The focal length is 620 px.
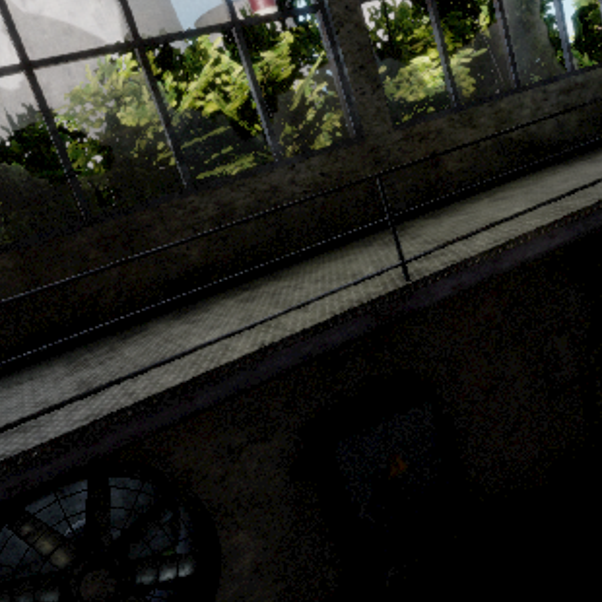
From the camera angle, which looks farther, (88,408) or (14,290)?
(14,290)

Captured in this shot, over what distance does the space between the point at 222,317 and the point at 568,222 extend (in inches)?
99.6

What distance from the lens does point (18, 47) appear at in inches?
203

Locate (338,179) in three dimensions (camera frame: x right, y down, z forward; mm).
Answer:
(397, -1202, 6278)

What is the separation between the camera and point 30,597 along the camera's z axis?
5304 mm

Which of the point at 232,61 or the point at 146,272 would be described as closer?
the point at 146,272

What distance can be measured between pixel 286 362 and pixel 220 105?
824 centimetres

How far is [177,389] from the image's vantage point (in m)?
3.18

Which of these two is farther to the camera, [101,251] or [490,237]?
[101,251]

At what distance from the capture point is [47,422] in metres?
3.27

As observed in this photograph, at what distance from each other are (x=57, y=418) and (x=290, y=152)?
9.61 metres

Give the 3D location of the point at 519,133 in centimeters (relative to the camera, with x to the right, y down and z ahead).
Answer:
(255, -194, 720)

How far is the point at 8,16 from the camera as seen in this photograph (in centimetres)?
513

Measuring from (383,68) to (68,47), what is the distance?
214ft

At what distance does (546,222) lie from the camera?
4.18m

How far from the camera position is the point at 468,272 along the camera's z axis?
403 centimetres

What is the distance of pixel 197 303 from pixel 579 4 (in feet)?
80.7

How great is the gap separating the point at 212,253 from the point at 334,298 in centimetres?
212

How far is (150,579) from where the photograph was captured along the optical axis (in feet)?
18.7

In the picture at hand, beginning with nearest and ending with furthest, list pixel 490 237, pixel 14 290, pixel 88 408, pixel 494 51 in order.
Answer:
pixel 88 408 < pixel 490 237 < pixel 14 290 < pixel 494 51

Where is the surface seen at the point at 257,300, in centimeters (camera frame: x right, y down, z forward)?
(-32, 0, 484)

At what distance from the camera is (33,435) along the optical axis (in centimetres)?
310

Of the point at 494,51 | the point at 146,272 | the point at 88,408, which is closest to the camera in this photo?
the point at 88,408
